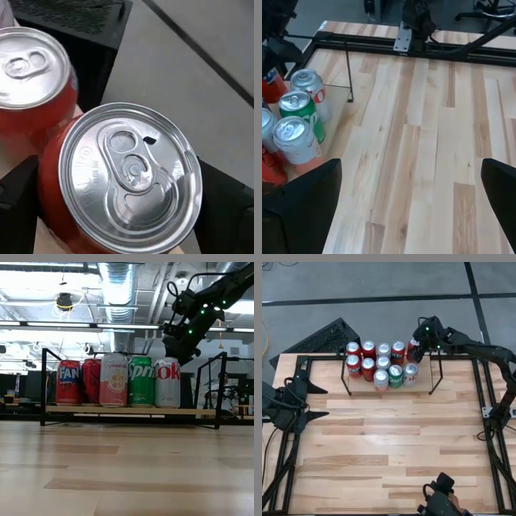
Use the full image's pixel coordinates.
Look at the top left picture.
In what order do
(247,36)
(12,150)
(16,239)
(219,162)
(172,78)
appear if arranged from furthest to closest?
(247,36) > (172,78) > (219,162) > (12,150) > (16,239)

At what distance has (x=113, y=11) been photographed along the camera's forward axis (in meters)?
0.805

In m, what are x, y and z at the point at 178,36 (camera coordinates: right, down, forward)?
(0.352, -0.637, 1.691)

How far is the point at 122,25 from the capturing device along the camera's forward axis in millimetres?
782

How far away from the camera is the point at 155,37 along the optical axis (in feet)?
5.347

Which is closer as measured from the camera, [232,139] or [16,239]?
[16,239]

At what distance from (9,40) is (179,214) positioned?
0.126m

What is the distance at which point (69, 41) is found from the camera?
0.728 meters

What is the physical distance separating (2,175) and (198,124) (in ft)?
4.228

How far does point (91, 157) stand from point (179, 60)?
1.609 meters

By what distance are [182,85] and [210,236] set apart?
146.5 centimetres

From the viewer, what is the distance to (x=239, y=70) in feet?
5.500

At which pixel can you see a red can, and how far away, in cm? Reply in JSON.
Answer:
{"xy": [123, 170], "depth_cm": 8.2}

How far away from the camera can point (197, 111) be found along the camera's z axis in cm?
142.6

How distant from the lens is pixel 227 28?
72.95 inches

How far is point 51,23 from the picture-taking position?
27.93 inches

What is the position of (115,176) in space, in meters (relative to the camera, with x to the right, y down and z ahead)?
(-0.004, 0.017, 0.080)

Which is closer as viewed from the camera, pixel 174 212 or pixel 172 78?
pixel 174 212
